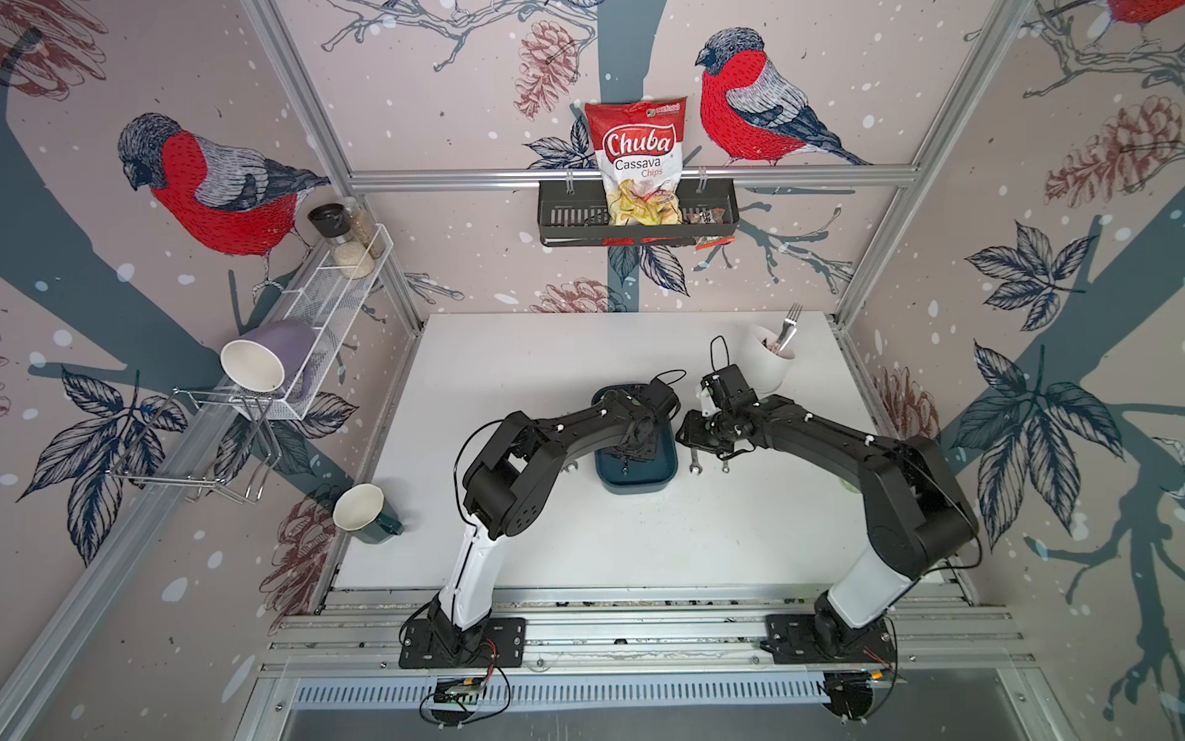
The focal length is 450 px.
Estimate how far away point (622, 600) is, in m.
0.813
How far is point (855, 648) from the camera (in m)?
0.687
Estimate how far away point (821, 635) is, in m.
0.686
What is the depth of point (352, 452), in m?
1.003
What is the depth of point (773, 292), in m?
1.236
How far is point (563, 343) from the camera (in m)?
1.248
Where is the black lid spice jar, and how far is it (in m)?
(351, 261), 0.846 m
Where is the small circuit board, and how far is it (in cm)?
(467, 691), 70.8 cm
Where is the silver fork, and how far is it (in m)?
(789, 323), 1.054 m
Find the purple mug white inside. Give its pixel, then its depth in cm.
(283, 343), 68.1 cm
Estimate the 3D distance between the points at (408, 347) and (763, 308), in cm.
100.0
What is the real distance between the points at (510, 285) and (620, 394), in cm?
60.1
